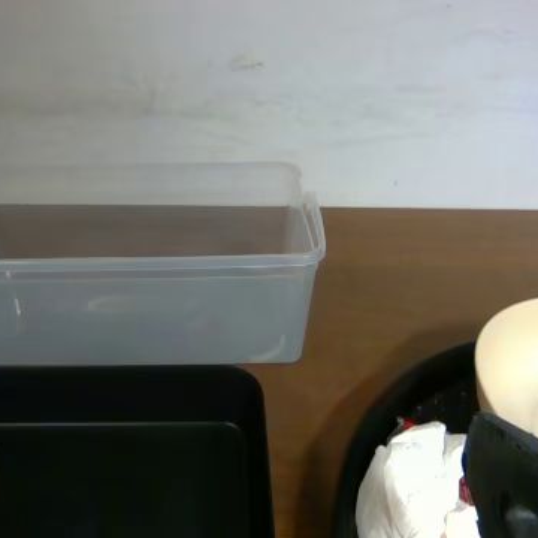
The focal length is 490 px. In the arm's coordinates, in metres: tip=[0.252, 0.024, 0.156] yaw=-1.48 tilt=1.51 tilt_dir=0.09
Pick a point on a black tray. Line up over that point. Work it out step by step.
Black tray: pixel (53, 447)
Where the gripper would land: below the picture
Gap right in the picture ≈ -0.112 m
Gap up in the picture ≈ 0.137 m
Picture right, in the arm's axes = (cos(yaw), sin(yaw)) = (cos(-1.48), sin(-1.48)) = (0.091, -0.996)
Picture up, in the arm's axes = (-sin(yaw), cos(yaw)) = (0.996, 0.091)
Move = gap right · picture right + gap up · picture up = -0.112 · (0.091, -0.996) + 0.137 · (0.996, 0.091) = (0.126, 0.124) m
New position = tip + move = (0.252, 0.024) + (0.126, 0.124) = (0.378, 0.148) m
Distance to move = √(0.126² + 0.124²) = 0.177 m
Already lined up (within 0.02 m)? 0.177 ≥ 0.02, so no
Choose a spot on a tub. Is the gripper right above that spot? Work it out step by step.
Tub: pixel (90, 284)
Where the gripper would land: below the picture
Gap right in the picture ≈ -0.091 m
Gap up in the picture ≈ 0.198 m
Picture right, in the arm's axes = (cos(yaw), sin(yaw)) = (cos(-1.48), sin(-1.48)) = (0.091, -0.996)
Picture up, in the arm's axes = (-sin(yaw), cos(yaw)) = (0.996, 0.091)
Move = gap right · picture right + gap up · picture up = -0.091 · (0.091, -0.996) + 0.198 · (0.996, 0.091) = (0.189, 0.109) m
New position = tip + move = (0.252, 0.024) + (0.189, 0.109) = (0.441, 0.133) m
Distance to move = √(0.189² + 0.109²) = 0.218 m
Lined up (within 0.02 m)? 0.218 ≥ 0.02, so no
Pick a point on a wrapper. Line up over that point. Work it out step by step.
Wrapper: pixel (410, 478)
Where the gripper would land: below the picture
Gap right in the picture ≈ 0.079 m
Gap up in the picture ≈ 0.077 m
Picture right, in the arm's axes = (cos(yaw), sin(yaw)) = (cos(-1.48), sin(-1.48)) = (0.091, -0.996)
Picture up, in the arm's axes = (-sin(yaw), cos(yaw)) = (0.996, 0.091)
Move = gap right · picture right + gap up · picture up = 0.079 · (0.091, -0.996) + 0.077 · (0.996, 0.091) = (0.084, -0.072) m
New position = tip + move = (0.252, 0.024) + (0.084, -0.072) = (0.336, -0.048) m
Distance to move = √(0.084² + (-0.072)²) = 0.111 m
Already lined up (within 0.02 m)? 0.111 ≥ 0.02, so no
